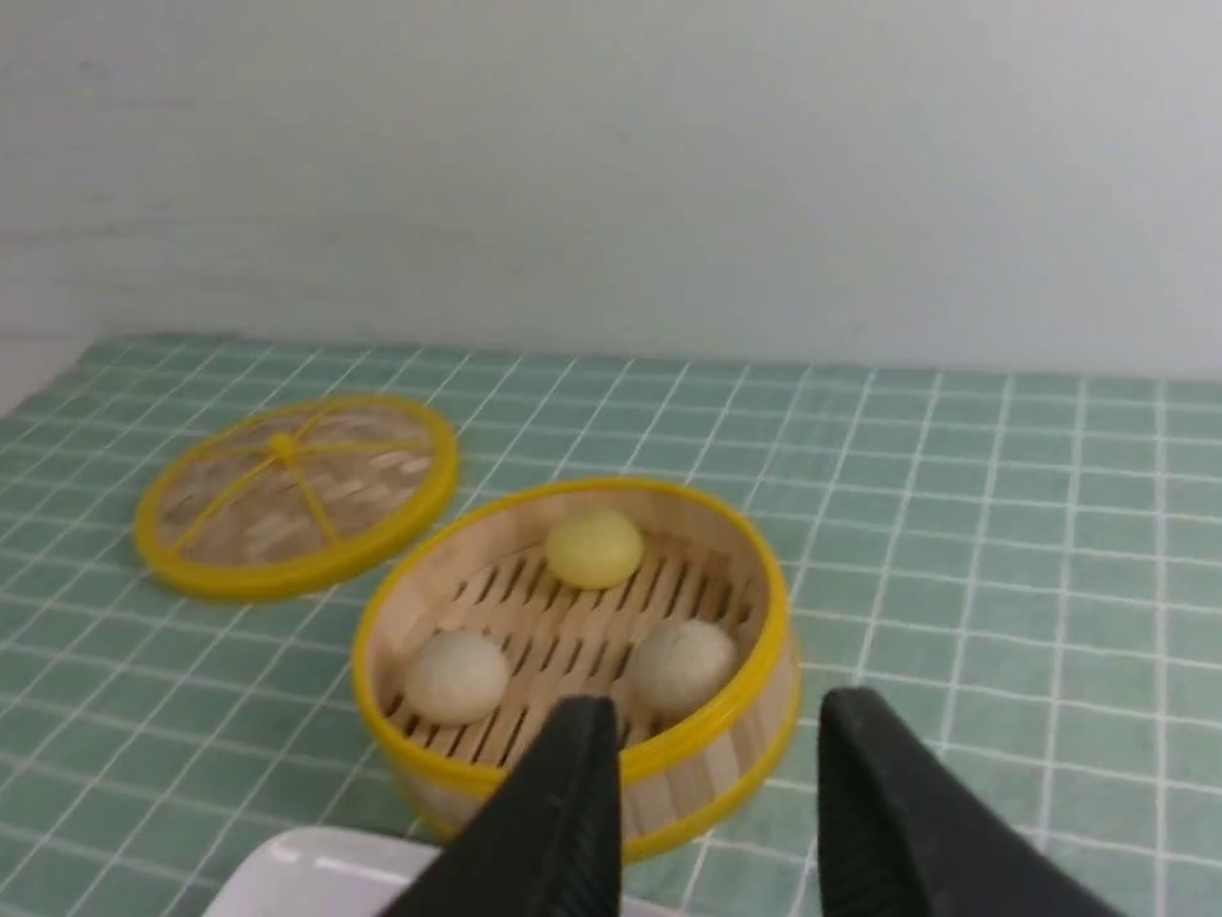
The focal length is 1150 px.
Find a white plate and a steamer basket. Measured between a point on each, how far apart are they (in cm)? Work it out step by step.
White plate: at (323, 870), depth: about 54.6 cm
Steamer basket: at (471, 583), depth: about 67.7 cm
Offset across the image: about 13.1 cm
Depth offset = 67.7 - 54.6 = 13.1 cm
Distance = sqrt(offset across the image^2 + depth offset^2) = sqrt(13.1^2 + 13.1^2) = 18.5 cm
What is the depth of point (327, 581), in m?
0.74
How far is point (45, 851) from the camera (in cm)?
60.5
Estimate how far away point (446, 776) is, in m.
0.52
